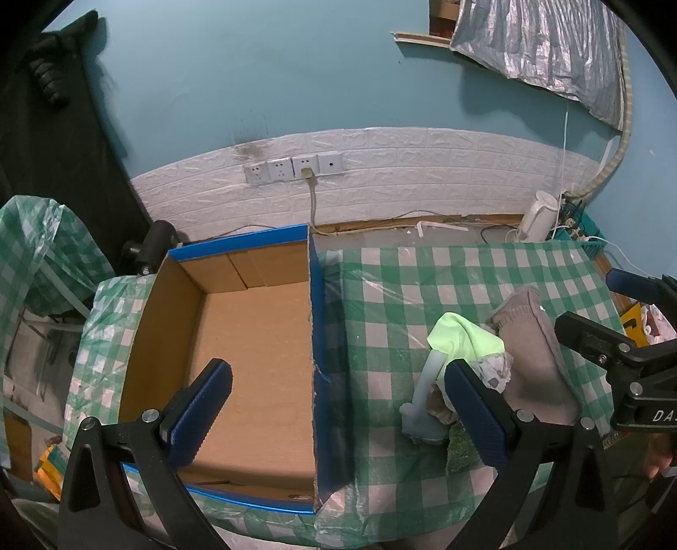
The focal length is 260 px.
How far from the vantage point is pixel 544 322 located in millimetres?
258

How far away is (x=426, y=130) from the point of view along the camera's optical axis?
0.697 meters

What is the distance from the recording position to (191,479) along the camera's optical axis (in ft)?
0.630

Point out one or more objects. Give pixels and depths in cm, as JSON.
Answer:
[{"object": "green cloth", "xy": [461, 339], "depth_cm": 27.4}, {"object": "open blue cardboard box", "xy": [254, 351], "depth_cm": 34.2}]

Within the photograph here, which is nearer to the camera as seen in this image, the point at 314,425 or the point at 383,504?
the point at 314,425

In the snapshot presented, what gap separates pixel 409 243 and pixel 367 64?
2.160 feet

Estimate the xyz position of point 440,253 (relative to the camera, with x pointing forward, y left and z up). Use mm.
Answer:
(405, -172, 52)

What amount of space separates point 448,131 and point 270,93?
0.573 meters

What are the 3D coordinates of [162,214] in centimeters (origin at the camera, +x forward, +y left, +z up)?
(87.9, 72.6, 29.6)

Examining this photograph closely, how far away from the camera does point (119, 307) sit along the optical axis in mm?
403

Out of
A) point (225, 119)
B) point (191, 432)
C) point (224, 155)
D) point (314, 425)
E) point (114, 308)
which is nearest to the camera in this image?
point (191, 432)

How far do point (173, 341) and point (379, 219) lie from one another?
862mm

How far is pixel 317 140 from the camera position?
72.7cm

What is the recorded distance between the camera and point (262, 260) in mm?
356

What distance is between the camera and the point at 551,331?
0.250 meters

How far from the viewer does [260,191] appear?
34.03 inches

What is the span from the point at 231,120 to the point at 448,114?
0.685 meters

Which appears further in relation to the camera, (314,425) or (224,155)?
(224,155)
